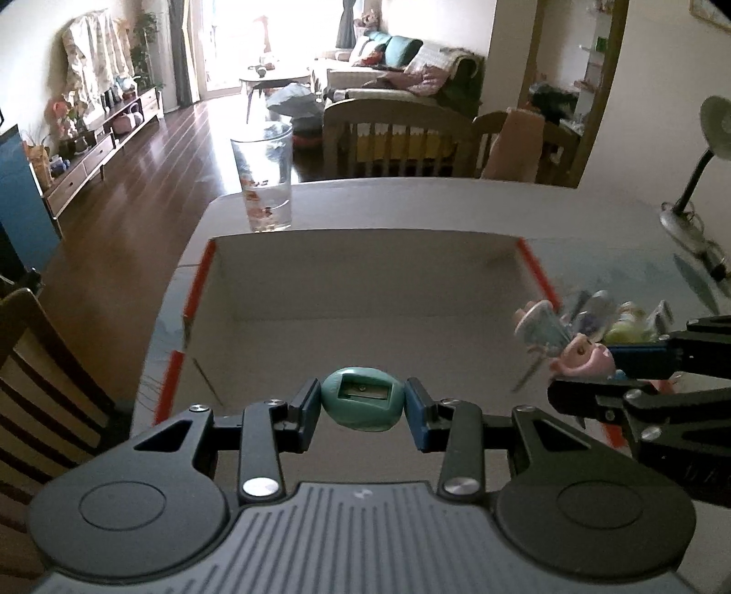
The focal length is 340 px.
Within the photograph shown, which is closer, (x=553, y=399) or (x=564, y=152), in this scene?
(x=553, y=399)

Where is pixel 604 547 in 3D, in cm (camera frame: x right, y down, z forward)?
(4.0, 4.0, 3.5)

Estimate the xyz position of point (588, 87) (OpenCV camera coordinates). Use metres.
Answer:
(2.106, -2.033, 2.196)

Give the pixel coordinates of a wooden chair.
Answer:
(41, 375)

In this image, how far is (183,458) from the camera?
0.215 feet

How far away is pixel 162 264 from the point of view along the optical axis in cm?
155.1

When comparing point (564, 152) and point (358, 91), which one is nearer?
point (564, 152)

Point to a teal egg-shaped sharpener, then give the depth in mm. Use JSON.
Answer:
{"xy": [360, 401], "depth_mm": 142}

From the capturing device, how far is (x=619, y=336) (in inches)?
12.46

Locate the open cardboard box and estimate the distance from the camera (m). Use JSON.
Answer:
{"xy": [365, 273], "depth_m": 0.314}

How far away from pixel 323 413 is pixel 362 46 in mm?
4224

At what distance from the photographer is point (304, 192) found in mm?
529

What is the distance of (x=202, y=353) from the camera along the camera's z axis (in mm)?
233

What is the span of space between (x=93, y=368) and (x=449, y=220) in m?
1.451

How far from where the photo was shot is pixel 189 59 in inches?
124.57

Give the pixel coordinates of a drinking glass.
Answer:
[266, 183]

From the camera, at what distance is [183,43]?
2948 mm

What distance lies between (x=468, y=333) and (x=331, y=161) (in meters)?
0.819

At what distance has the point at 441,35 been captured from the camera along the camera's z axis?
2.047m

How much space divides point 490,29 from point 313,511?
7.773 ft

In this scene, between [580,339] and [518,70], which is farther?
[518,70]
